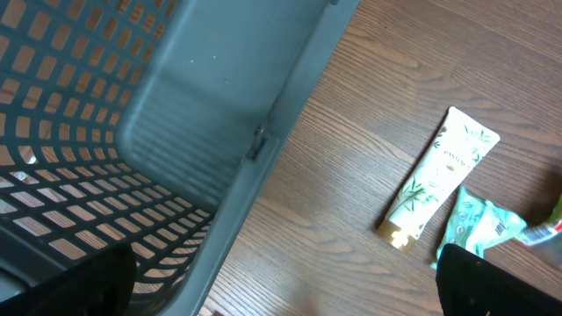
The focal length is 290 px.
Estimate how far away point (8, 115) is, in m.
0.279
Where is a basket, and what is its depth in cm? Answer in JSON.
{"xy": [159, 87], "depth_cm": 46.3}
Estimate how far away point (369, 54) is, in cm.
42.8
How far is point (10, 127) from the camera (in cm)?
28.5
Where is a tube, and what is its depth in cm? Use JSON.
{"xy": [465, 140], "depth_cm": 39.0}
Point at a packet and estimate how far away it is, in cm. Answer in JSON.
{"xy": [483, 224], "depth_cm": 36.9}
